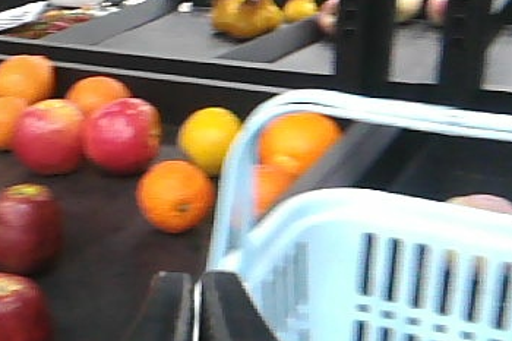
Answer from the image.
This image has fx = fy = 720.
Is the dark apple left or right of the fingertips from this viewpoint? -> left
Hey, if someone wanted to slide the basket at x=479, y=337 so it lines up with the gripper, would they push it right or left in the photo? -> left
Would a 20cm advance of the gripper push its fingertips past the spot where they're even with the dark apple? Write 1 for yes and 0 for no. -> 0
